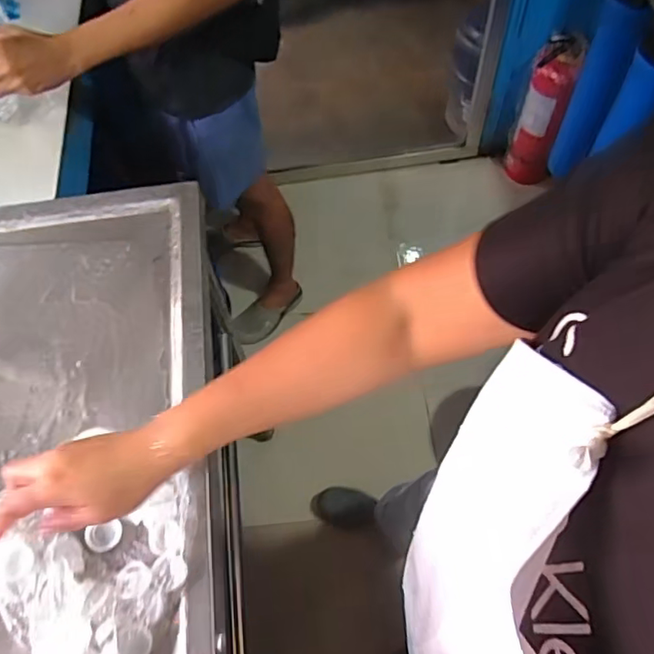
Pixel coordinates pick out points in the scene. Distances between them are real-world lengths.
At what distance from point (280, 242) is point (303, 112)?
0.79 metres

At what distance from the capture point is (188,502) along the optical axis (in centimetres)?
52.4

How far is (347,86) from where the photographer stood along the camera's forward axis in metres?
2.09

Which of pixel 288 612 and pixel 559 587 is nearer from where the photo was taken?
pixel 559 587

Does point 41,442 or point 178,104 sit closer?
point 41,442

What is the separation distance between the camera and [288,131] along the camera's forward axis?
6.752 feet

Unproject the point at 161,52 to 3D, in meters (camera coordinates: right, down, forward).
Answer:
(-0.263, -0.435, 0.919)

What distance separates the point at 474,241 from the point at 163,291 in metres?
0.41

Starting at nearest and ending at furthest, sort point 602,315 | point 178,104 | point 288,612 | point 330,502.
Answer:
point 602,315, point 178,104, point 330,502, point 288,612

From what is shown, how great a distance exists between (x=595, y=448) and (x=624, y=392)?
0.03 m

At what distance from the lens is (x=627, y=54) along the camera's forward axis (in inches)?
51.43

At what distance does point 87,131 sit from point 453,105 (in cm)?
133.0

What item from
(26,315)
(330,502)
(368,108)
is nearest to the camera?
(26,315)

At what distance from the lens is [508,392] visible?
0.34 m

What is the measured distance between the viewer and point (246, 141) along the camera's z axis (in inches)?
42.73

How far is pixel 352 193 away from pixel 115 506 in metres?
1.64

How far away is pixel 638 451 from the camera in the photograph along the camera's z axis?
232 mm

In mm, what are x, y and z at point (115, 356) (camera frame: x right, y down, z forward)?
(-238, 35, 628)

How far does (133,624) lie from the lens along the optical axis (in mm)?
469

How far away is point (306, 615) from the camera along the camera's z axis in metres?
1.48

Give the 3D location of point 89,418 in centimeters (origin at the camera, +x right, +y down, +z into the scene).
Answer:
(-25.2, 9.9, 58.9)

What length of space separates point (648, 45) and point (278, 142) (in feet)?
4.00

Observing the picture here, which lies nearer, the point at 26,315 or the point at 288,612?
the point at 26,315
